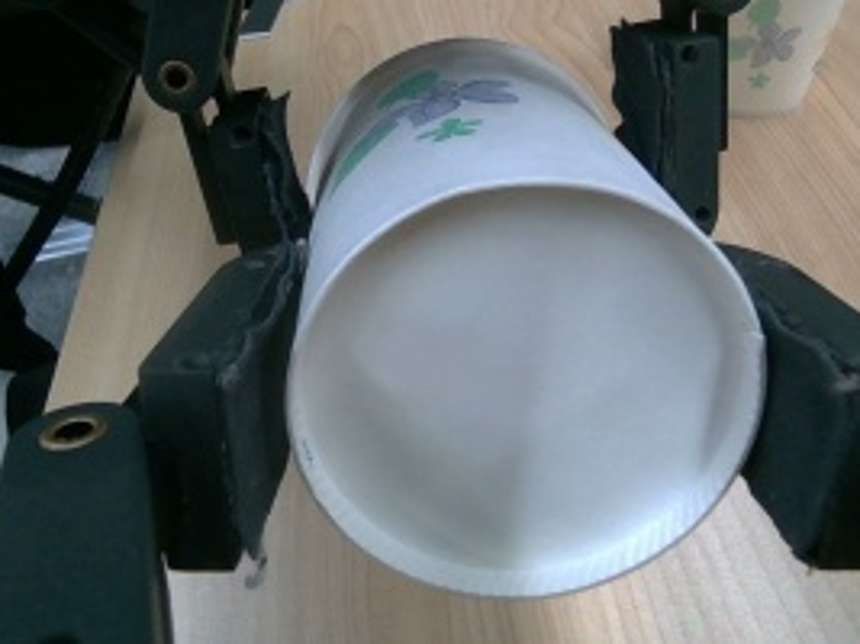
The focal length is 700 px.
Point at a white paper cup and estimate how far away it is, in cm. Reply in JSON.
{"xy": [526, 371], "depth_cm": 7.5}
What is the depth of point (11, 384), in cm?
32.2
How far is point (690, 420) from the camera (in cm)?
7.7
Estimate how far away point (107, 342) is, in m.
0.27
